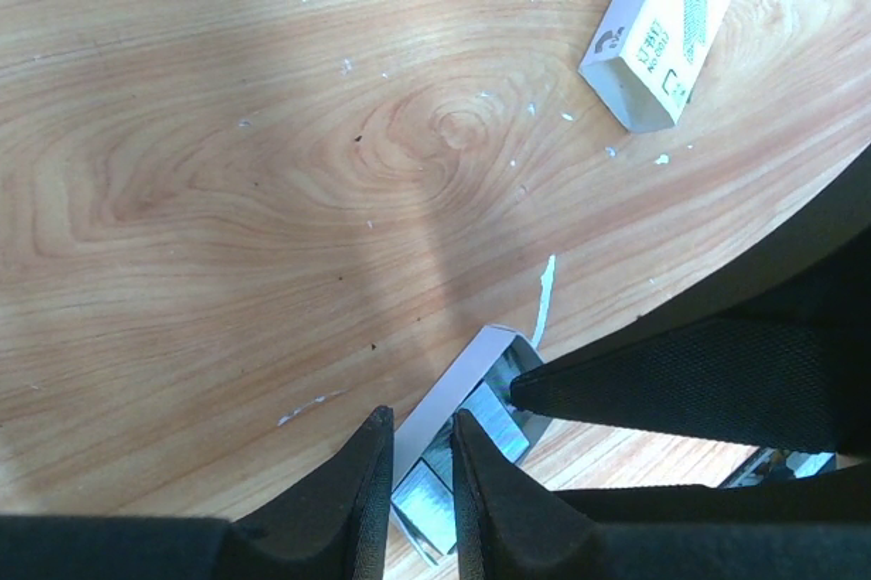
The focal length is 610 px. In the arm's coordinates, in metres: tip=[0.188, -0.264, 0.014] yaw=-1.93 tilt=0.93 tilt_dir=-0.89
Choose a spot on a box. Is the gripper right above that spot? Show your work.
Box: at (646, 55)
Spot straight below the gripper: (414, 419)
Error right in the picture ~ 0.065 m
Error up in the picture ~ 0.096 m
Picture right, in the arm's axes = (cos(yaw), sin(yaw)) = (cos(-1.93), sin(-1.93)) = (-0.352, -0.936)
Picture up, in the arm's axes = (-sin(yaw), cos(yaw)) = (0.936, -0.352)
Move = error right * picture right + error up * picture up = 0.065 * (-0.352, -0.936) + 0.096 * (0.936, -0.352) = (0.067, -0.095) m
Goal = tip + move = (0.188, -0.264) + (0.067, -0.095) = (0.255, -0.359) m
Length of the move = sqrt(0.067**2 + (-0.095)**2) = 0.116 m
Lined up (within 0.02 m)? 0.116 >= 0.02, so no
